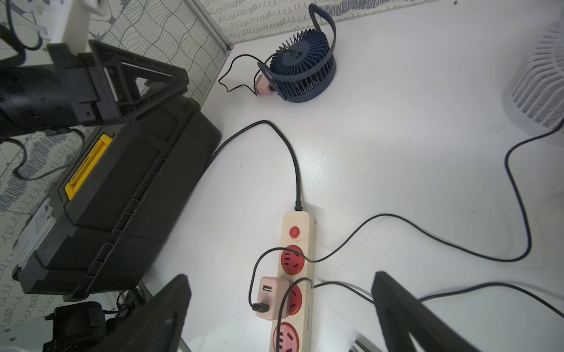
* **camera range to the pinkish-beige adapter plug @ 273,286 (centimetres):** 24.1
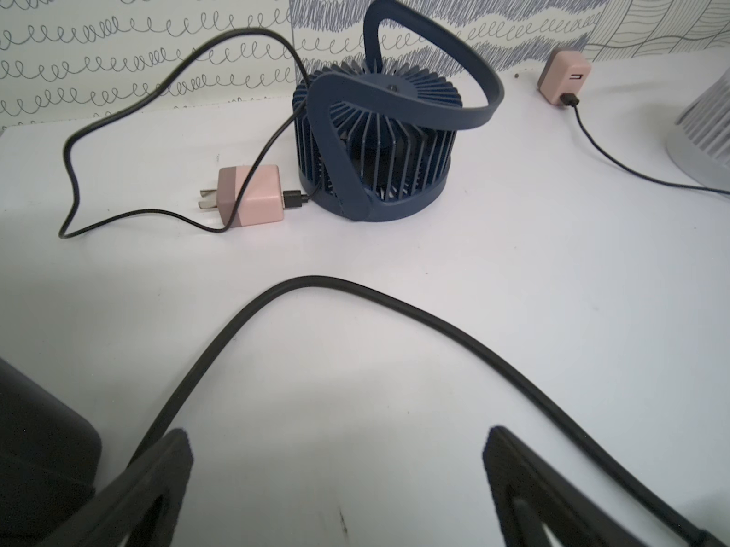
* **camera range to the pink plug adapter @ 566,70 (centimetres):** 33.0
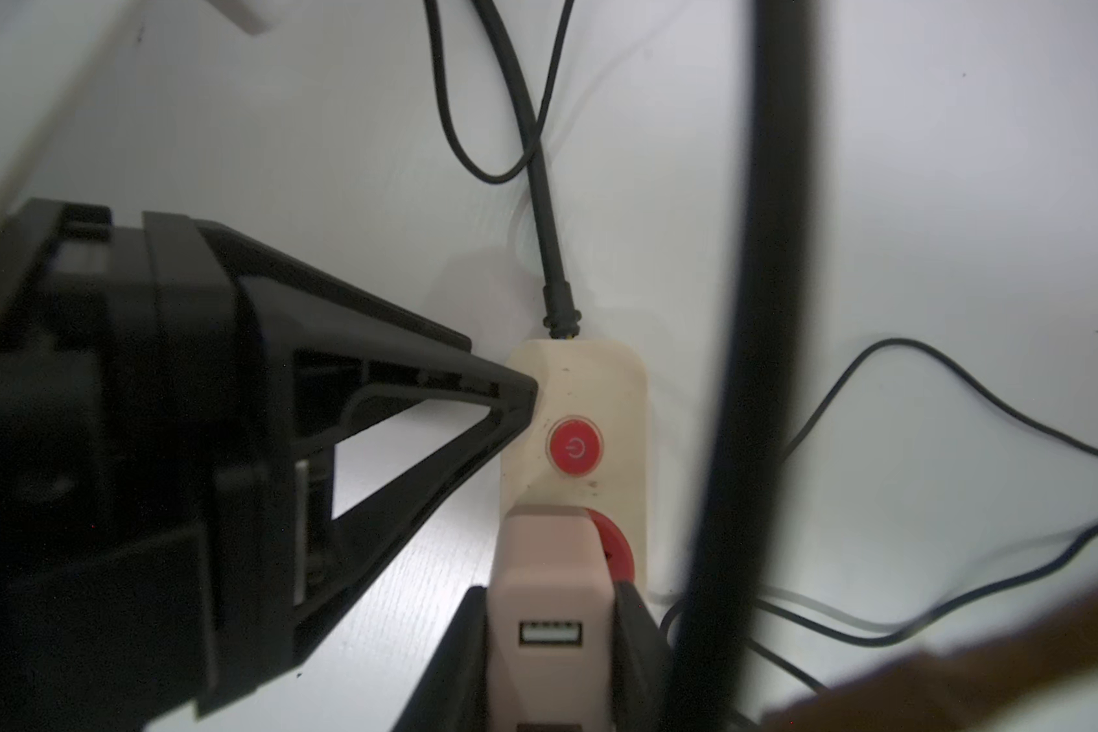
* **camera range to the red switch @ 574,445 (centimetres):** 13.5
